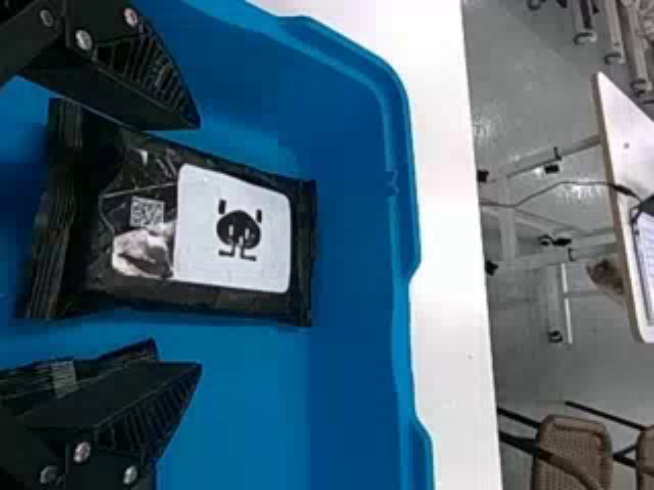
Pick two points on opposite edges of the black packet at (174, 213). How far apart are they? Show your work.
Actual size ≈ 13.7 cm
Opposite edges: (40, 208), (315, 220)
Apparent size = √((315 - 40)² + (220 - 208)²) = 275 px
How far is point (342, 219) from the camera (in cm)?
26.7
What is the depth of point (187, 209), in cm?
20.8
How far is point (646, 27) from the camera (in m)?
3.84
